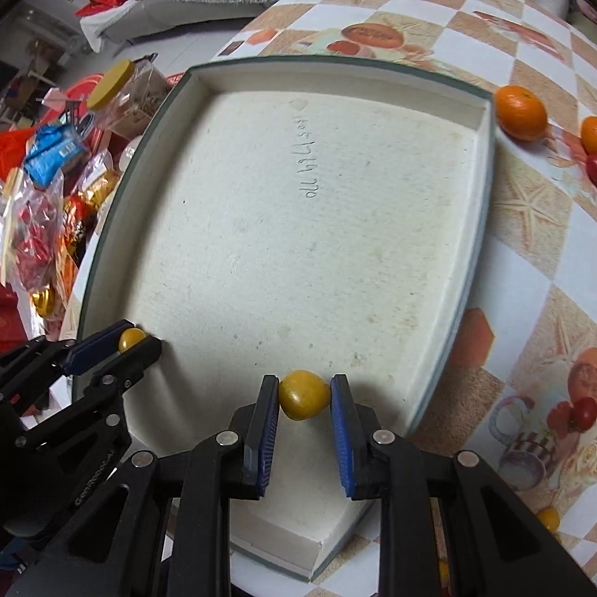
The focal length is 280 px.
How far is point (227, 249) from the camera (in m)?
0.157
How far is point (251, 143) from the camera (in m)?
0.156
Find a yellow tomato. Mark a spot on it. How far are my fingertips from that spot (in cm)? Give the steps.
Where the fingertips would meet: at (304, 391), depth ≈ 12.9 cm
Yellow tomato: at (303, 394), depth ≈ 11.3 cm
Forward = object depth - fingertip depth = 11.3 - 12.9 = -1.6 cm
Right of the fingertips ≈ -0.1 cm
Down from the fingertips ≈ -0.3 cm
Straight-line distance = sqrt(forward^2 + right^2 + down^2) = sqrt((-1.6)^2 + (-0.1)^2 + (-0.3)^2) = 1.6 cm
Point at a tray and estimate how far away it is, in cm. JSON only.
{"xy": [484, 206], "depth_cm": 9.6}
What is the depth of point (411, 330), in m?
0.131
